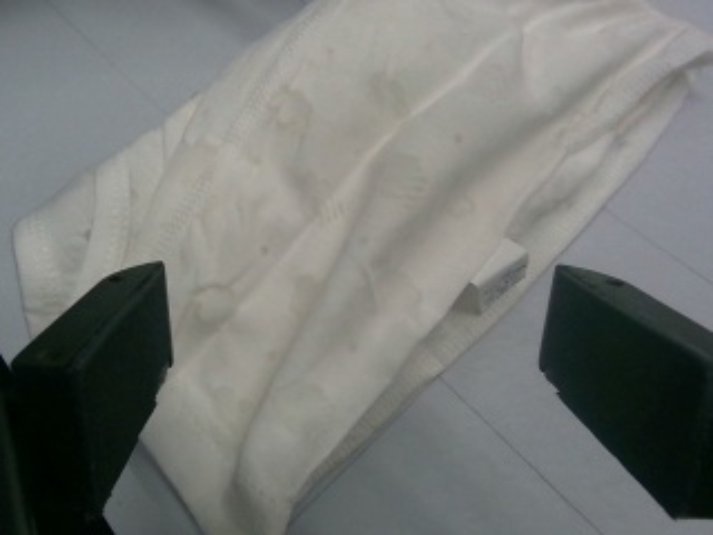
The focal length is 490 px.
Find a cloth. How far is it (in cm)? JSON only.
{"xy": [422, 130], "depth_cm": 14.7}
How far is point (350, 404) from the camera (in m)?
0.127
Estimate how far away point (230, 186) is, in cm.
14.9
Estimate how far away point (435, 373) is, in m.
0.160
